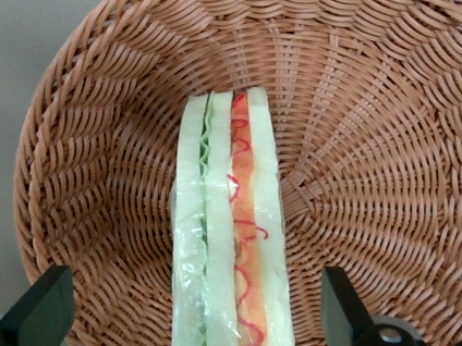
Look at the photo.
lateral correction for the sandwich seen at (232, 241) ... Right.
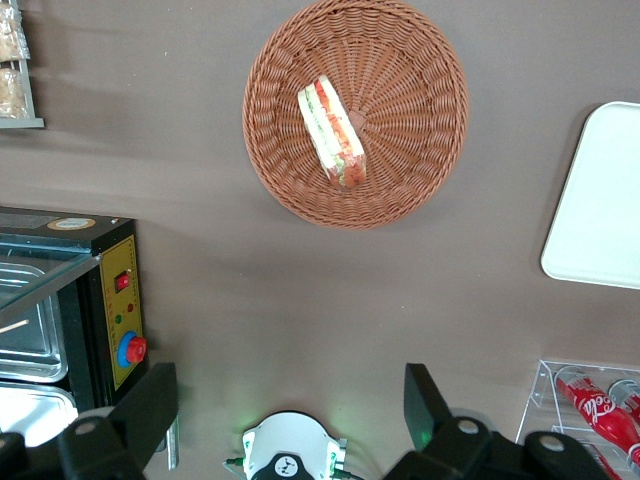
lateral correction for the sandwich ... Right.
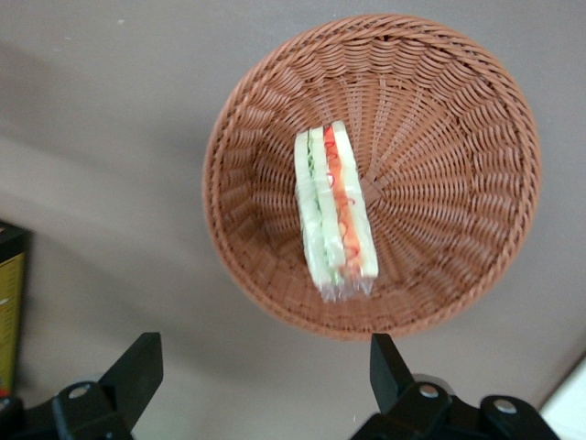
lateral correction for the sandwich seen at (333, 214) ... Right.
